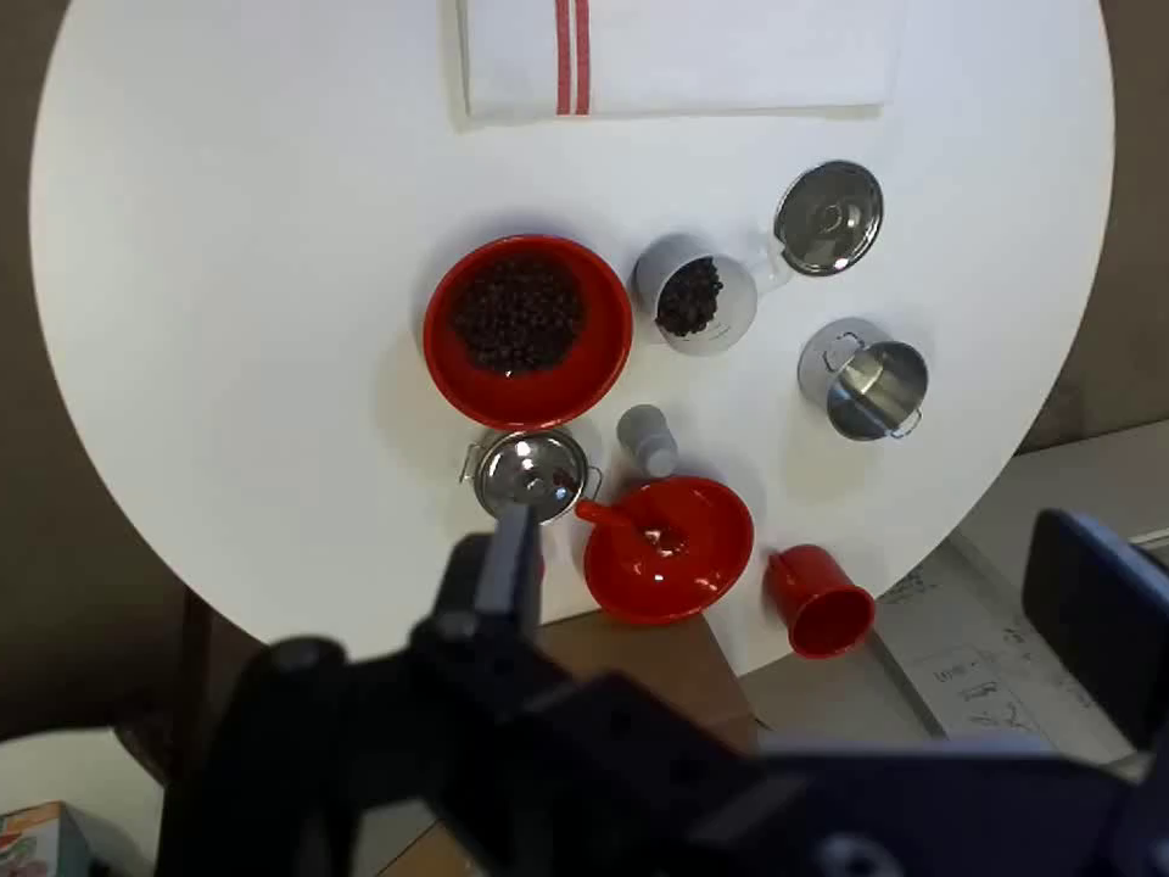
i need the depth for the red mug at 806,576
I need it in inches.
Close to 33.8 in.
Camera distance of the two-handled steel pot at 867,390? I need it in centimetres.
The depth is 73.7 cm.
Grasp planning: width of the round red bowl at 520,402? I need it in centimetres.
I'd say 16.4 cm.
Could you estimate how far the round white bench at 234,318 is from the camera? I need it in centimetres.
About 68.3 cm.
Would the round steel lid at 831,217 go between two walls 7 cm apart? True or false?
False
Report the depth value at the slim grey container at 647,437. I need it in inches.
Its depth is about 29.9 in.
